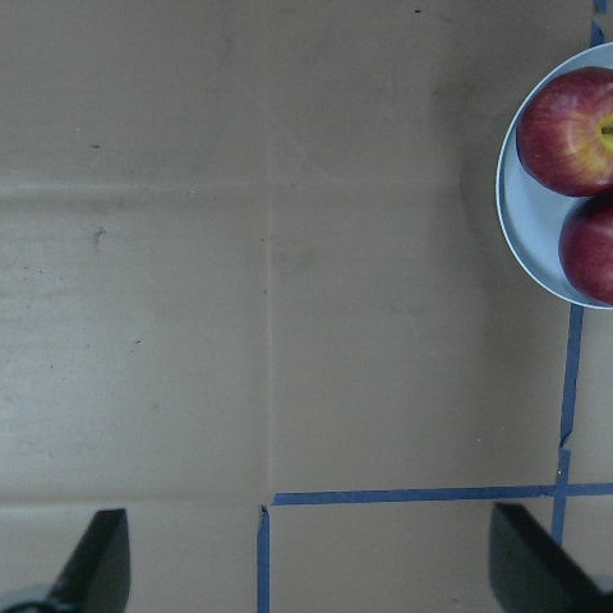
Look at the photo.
In the eye-in-hand camera, the up/down gap between the gripper's aim and the apple at (589, 127) is 147 millimetres up.
For the tool tip to get to the plate at (533, 213), move it 182 millimetres right, 100 millimetres up and 274 millimetres forward.
To center on the apple at (589, 127), the arm must translate right.
The forward distance from the fingertips along the approach axis to the apple at (589, 127) is 205 millimetres.
